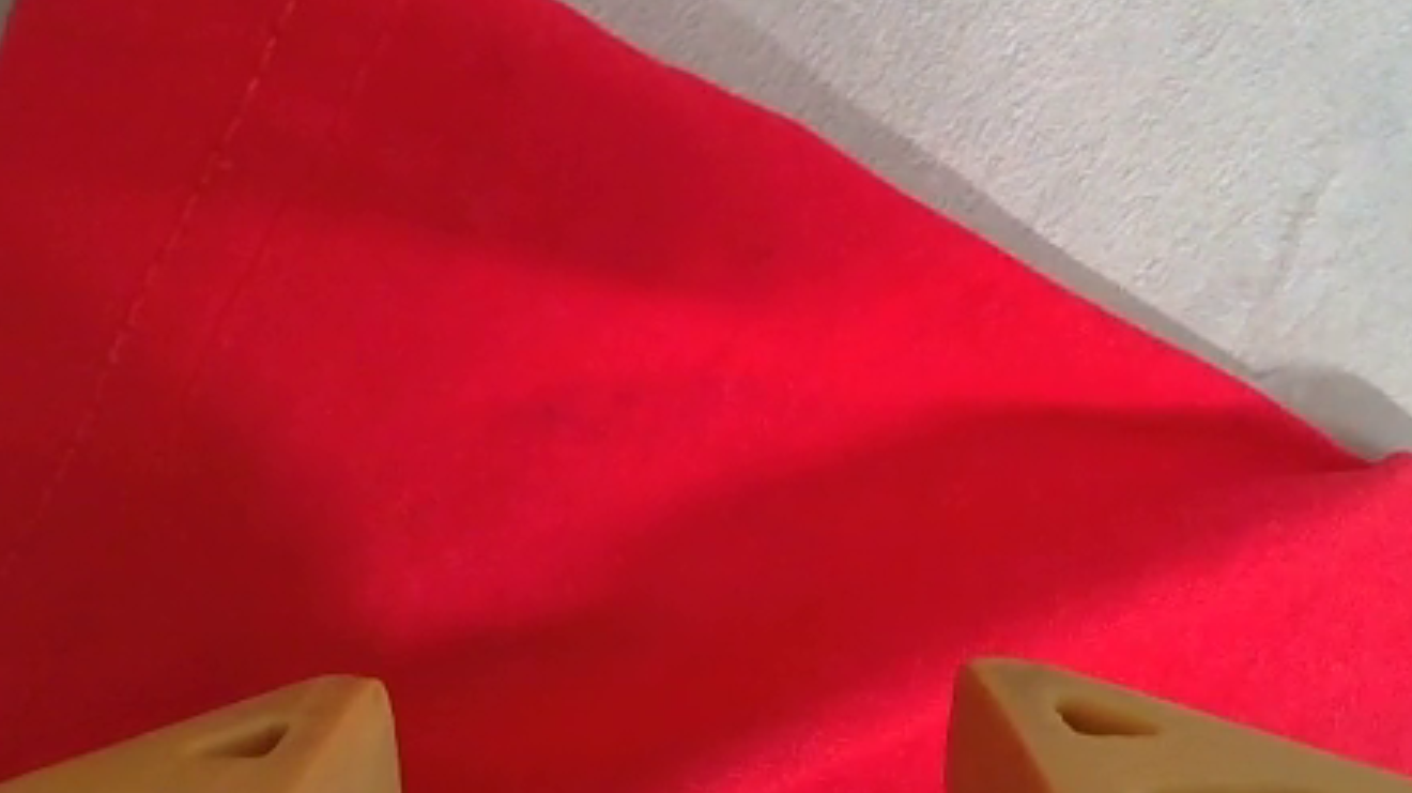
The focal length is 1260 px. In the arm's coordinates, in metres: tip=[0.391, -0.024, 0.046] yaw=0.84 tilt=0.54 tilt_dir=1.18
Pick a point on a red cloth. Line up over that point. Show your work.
Red cloth: at (348, 319)
Going straight down, the gripper lands at: (552, 600)
Gap right in the image ~ -0.016 m
Gap up in the image ~ 0.029 m
Image right, in the arm's axes = (cos(yaw), sin(yaw)) = (cos(0.84), sin(0.84)) = (0.667, 0.745)
Image up, in the arm's axes = (-sin(yaw), cos(yaw)) = (-0.745, 0.667)
Move = gap right * image right + gap up * image up = -0.016 * (0.667, 0.745) + 0.029 * (-0.745, 0.667) = (-0.032, 0.007) m
Target = tip + move = (0.391, -0.024) + (-0.032, 0.007) = (0.359, -0.017) m
Length of the move = sqrt((-0.032)**2 + 0.007**2) = 0.033 m
Lined up before moving (within 0.02 m)? 0.033 >= 0.02, so no
